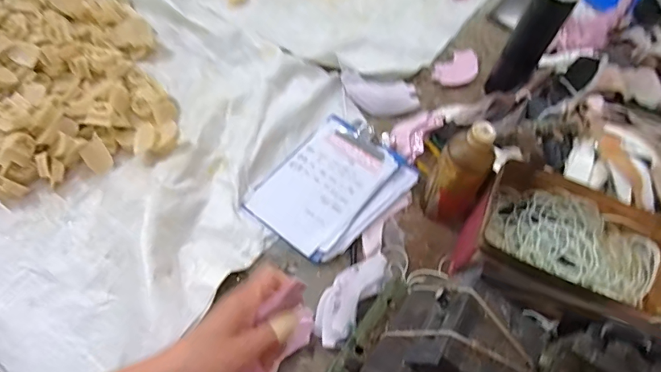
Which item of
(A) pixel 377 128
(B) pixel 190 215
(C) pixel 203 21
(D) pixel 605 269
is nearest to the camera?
(D) pixel 605 269

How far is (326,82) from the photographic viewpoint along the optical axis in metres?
0.790

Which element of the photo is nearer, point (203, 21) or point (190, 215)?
point (190, 215)

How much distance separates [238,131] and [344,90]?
200 mm

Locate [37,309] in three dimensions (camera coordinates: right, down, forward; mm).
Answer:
(-373, 157, 568)

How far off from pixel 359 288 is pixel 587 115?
482 mm

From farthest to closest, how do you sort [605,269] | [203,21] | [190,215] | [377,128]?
[203,21]
[377,128]
[190,215]
[605,269]

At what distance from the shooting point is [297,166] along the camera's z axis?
704 mm

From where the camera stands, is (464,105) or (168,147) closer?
(168,147)

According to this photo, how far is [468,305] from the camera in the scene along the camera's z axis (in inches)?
15.25

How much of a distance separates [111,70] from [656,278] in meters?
0.855

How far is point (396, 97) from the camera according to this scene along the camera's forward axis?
0.787 metres

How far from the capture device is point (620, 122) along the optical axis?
0.713 meters

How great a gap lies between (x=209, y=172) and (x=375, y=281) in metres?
0.307

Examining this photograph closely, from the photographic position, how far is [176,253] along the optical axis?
1.975 feet

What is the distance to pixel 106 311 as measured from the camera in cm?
55.8

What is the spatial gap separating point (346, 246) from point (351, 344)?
0.157 metres

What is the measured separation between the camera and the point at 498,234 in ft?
1.881

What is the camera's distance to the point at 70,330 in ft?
1.815

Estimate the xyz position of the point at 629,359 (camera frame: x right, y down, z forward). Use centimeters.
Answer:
(23.6, 13.7, 35.1)

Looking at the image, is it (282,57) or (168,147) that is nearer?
(168,147)

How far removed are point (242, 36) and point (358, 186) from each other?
368 millimetres

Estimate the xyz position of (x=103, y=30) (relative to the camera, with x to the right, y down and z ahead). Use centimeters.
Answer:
(-39.9, -27.3, 78.2)
